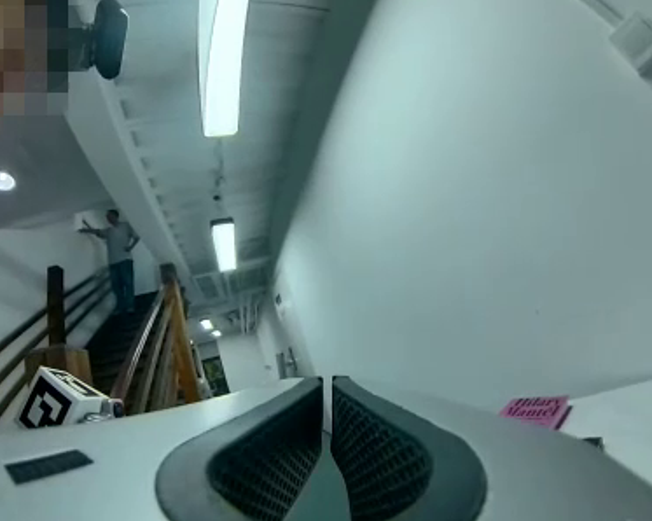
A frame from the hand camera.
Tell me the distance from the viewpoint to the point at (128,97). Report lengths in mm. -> 1114
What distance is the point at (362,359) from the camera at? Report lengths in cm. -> 159.1
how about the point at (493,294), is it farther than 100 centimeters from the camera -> no
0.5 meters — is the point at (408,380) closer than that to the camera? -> no
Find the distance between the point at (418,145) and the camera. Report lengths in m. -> 0.833
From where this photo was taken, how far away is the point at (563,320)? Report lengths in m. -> 0.508
